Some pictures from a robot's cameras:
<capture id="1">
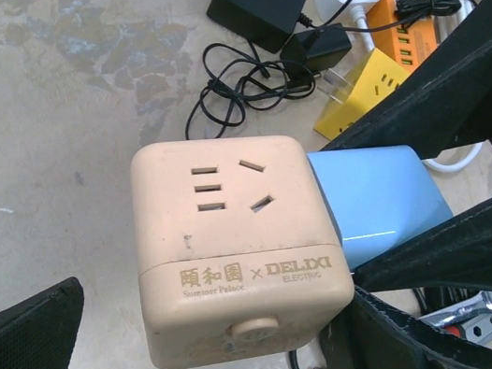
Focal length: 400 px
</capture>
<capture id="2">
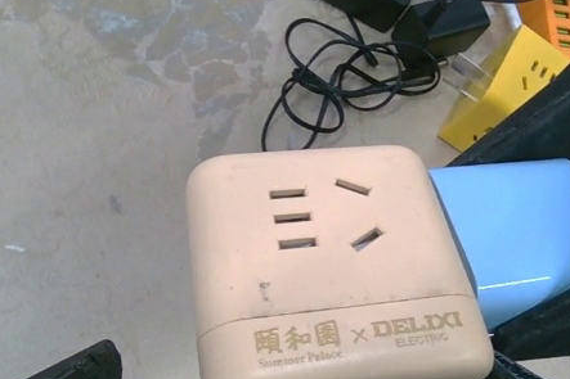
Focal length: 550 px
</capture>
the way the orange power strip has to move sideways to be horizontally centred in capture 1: left.
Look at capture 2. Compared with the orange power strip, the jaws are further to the left in the image.
